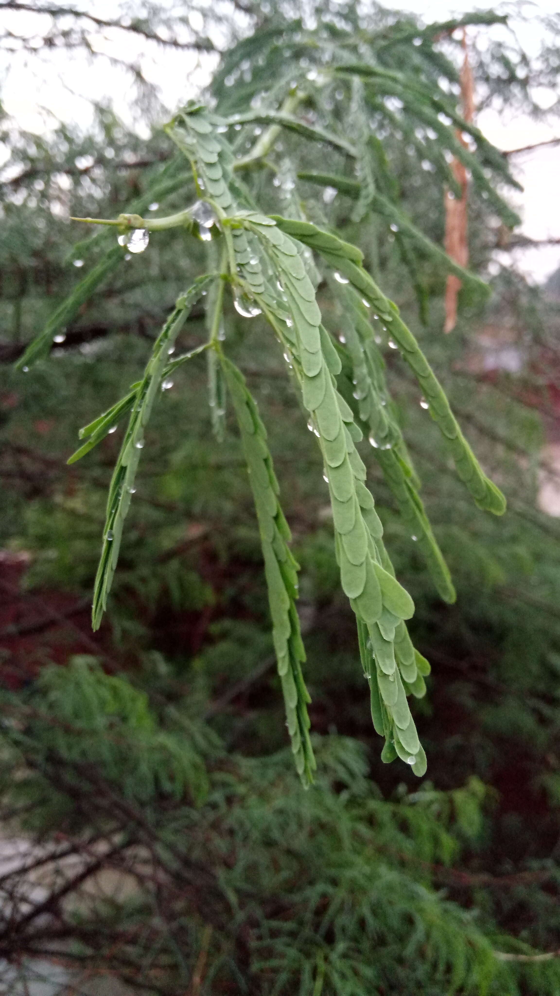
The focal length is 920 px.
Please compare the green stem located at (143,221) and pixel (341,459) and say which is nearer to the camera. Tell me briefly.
Between the green stem located at (143,221) and pixel (341,459), the lens is nearest to pixel (341,459).

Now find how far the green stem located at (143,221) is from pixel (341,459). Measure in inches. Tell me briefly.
Going straight from pixel (341,459) to the green stem located at (143,221) covers 2.2 in.

